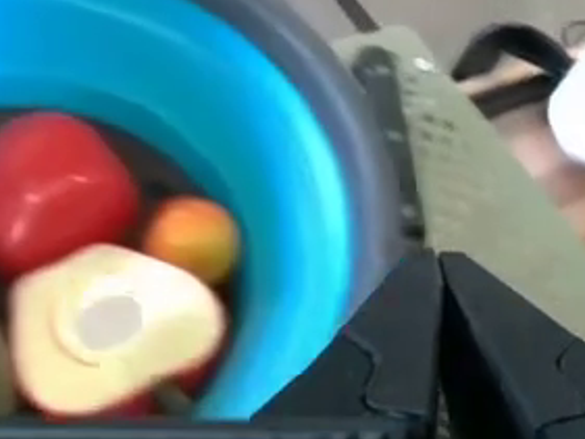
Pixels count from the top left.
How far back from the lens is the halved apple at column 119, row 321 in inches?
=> 7.3
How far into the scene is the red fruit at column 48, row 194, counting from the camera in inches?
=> 8.5
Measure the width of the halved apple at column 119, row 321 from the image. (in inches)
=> 2.1
